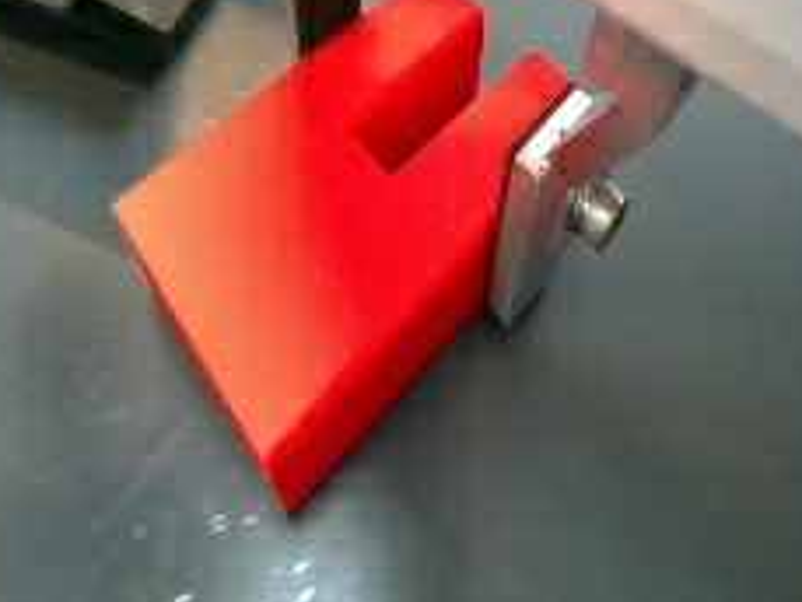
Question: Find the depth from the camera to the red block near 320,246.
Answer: From the viewpoint of this photo, the red block near 320,246 is 125 millimeters away.

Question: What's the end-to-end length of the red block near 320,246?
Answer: At its longest, the red block near 320,246 measures roughly 111 millimeters.

